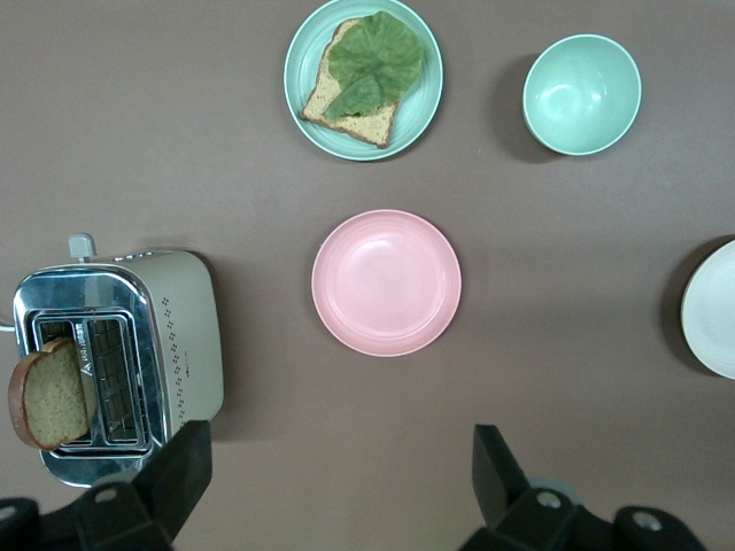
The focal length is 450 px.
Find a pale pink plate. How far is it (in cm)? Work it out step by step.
Location: (386, 282)
Edge pixels: (311, 282), (462, 282)
Apparent span = 462 − 311 = 151 px
Real span ≈ 20.3 cm
Depth = focal length × real span / apparent span = 450 × 20.3 / 151 = 60.5 cm
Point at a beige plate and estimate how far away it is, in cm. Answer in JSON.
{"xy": [711, 309], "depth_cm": 57.5}
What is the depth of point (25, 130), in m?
0.612
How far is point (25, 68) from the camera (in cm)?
59.9
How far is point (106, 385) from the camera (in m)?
0.487
